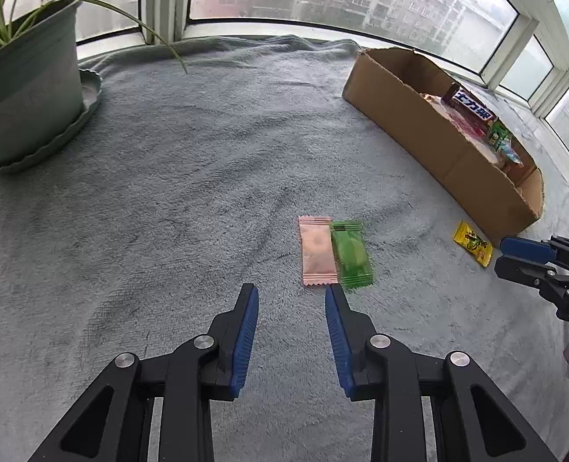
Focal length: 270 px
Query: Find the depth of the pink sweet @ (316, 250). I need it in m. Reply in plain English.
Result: Looks like 0.170 meters.
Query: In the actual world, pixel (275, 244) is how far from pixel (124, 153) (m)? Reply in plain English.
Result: I get 0.139 meters.
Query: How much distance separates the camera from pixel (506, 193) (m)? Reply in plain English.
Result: Roughly 0.182 meters.
